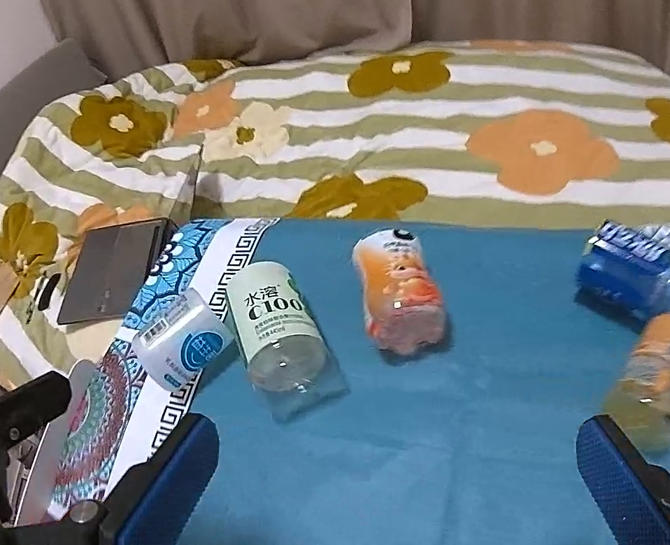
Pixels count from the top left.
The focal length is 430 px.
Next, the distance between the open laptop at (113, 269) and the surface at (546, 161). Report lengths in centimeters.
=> Around 86.2 centimeters.
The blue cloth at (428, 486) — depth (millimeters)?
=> I'd say 254 millimeters.
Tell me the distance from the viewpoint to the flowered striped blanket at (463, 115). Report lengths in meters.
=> Depth: 0.838 meters.
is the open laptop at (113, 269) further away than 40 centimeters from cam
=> Yep.
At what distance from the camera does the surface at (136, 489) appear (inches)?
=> Depth: 3.0 inches.
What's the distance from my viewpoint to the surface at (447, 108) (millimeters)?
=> Somewhere near 865 millimeters.
